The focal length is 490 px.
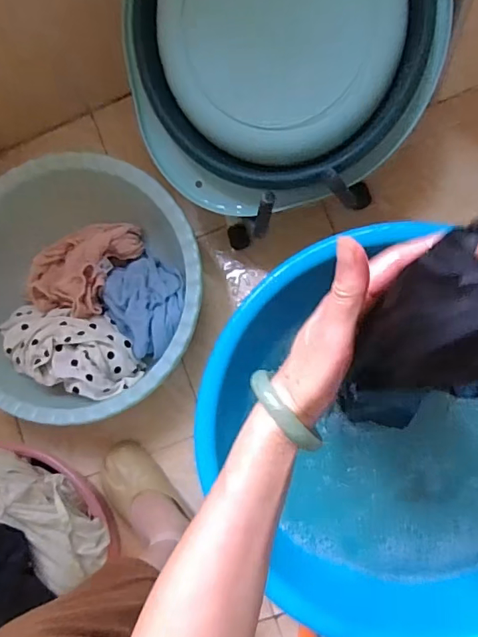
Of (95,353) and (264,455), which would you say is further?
(95,353)

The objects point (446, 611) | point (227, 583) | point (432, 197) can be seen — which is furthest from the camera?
point (432, 197)

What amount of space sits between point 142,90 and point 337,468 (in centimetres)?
55.1

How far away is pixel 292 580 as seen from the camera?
1.973ft

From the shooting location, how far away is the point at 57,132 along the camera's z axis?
2.958 feet

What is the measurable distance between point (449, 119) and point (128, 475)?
2.430ft

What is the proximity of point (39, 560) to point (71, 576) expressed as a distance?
4.4 cm

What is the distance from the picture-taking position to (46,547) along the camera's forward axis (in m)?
0.582

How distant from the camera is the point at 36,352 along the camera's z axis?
71.2 cm

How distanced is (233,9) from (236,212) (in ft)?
0.745

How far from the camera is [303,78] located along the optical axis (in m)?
0.593

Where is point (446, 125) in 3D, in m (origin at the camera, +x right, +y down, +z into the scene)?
(0.324, -0.296, 0.789)

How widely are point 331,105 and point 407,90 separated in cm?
8.9

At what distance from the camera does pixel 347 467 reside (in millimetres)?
657

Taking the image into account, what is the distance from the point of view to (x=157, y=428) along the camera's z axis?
2.550 ft

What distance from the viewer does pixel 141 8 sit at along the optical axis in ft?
2.012

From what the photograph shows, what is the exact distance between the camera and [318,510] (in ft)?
2.170

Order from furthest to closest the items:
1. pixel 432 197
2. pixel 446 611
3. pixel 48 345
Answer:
pixel 432 197 > pixel 48 345 > pixel 446 611

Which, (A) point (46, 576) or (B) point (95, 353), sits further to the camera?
(B) point (95, 353)

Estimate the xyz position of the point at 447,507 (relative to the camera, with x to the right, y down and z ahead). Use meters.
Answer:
(0.277, 0.252, 0.618)

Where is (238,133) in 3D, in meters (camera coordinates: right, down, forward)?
(0.000, -0.218, 0.616)

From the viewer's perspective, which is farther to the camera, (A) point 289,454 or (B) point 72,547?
(B) point 72,547

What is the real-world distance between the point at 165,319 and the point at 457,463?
453 mm
